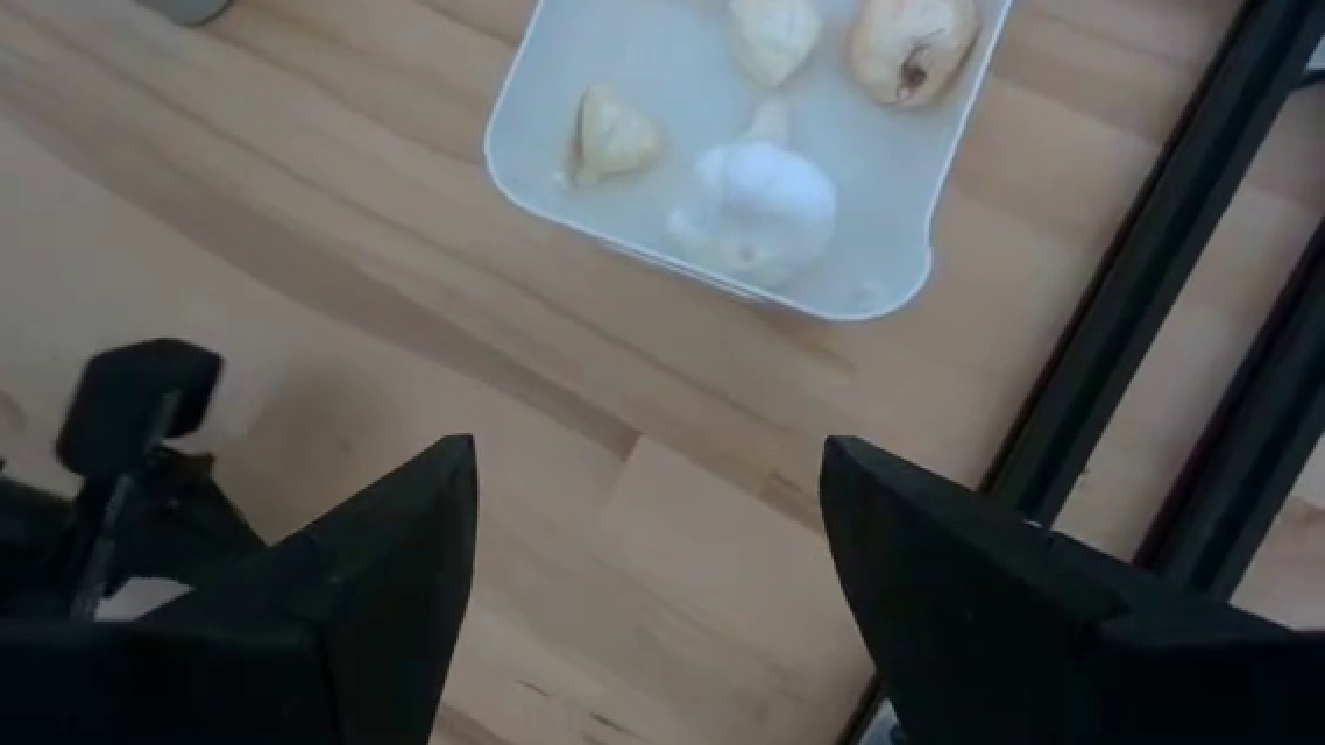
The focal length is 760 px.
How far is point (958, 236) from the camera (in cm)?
28.3
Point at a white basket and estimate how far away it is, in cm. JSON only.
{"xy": [629, 29], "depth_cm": 30.5}
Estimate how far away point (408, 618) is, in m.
0.077
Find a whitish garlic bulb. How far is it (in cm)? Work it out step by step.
Position in the image: (618, 138)
Opposite edges: (578, 133), (662, 133)
Span in pixels = 662 - 578 = 84 px
Physical span: about 3.5 cm
Distance = focal length * physical span / span in pixels = 760 * 3.5 / 84 = 31.7 cm
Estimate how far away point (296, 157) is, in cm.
34.0
